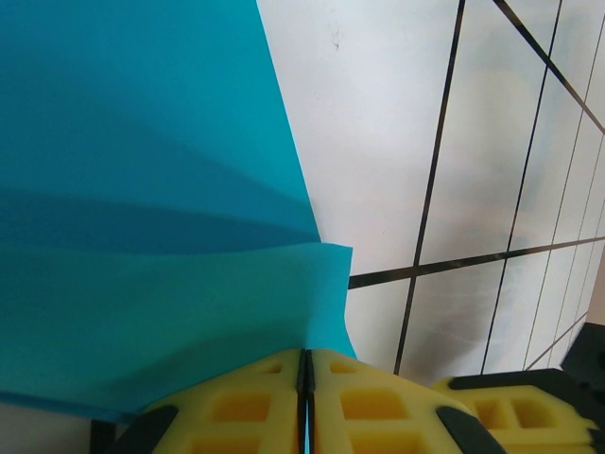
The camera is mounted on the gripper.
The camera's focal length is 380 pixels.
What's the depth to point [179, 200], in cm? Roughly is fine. I'd estimate 6 cm.
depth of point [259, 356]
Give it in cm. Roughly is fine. The camera is 8 cm from point [259, 356].
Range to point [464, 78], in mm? 129 mm from the camera.
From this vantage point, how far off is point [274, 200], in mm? It's about 80 mm away.
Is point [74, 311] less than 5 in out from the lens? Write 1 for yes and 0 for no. 1
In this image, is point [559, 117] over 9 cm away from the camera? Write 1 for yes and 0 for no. 1
